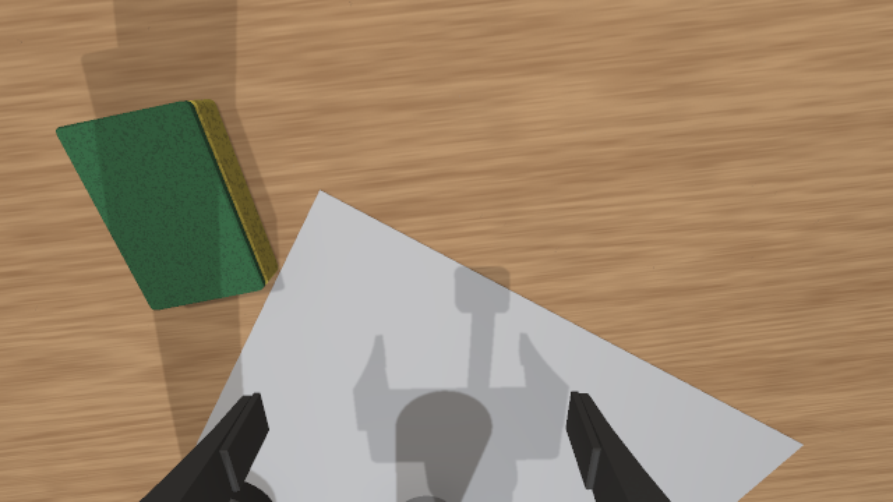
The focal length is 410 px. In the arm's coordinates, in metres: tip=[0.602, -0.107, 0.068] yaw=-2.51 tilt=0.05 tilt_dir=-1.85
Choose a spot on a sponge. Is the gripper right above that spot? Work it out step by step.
Sponge: pixel (173, 201)
Where the gripper would land: (423, 230)
Gap right in the image ≈ -0.136 m
Gap up in the image ≈ 0.031 m
Image right, in the arm's axes = (cos(yaw), sin(yaw)) = (cos(-2.51), sin(-2.51)) = (-0.807, -0.590)
Image up, in the arm's axes = (-sin(yaw), cos(yaw)) = (0.590, -0.807)
Move = gap right × image right + gap up × image up = -0.136 × (-0.807, -0.590) + 0.031 × (0.590, -0.807) = (0.128, 0.055) m
Target = tip + move = (0.602, -0.107) + (0.128, 0.055) = (0.730, -0.052) m
Length of the move = √(0.128² + 0.055²) = 0.139 m
Lined up (within 0.02 m)? 0.139 ≥ 0.02, so no
